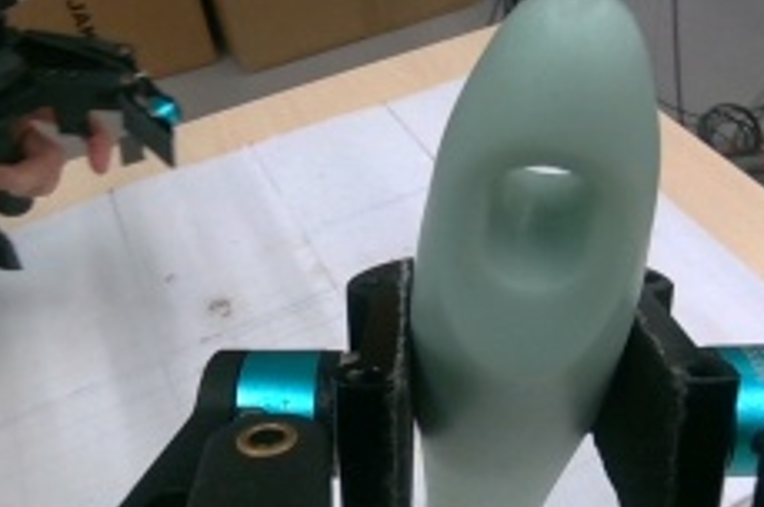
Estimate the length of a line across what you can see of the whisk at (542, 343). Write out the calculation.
Actual size ≈ 2.5 cm
Opposite edges: (412, 321), (615, 356)
Apparent size = sqrt((615 - 412)^2 + (356 - 321)^2) = 206 px
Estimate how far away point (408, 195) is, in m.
0.580
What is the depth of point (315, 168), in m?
0.610
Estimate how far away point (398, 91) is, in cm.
71.8
